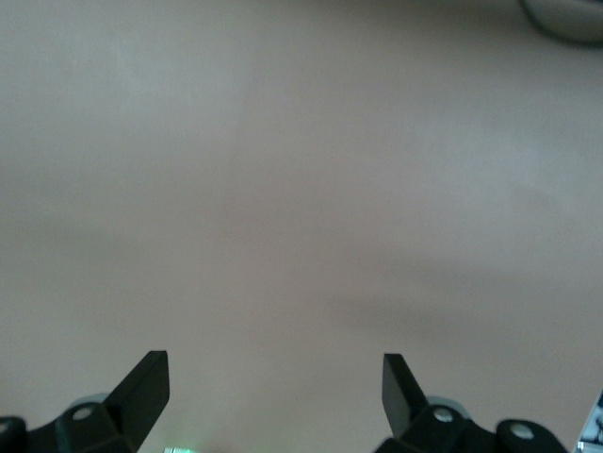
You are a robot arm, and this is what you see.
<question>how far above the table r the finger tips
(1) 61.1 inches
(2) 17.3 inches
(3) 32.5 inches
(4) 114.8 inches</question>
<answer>2</answer>
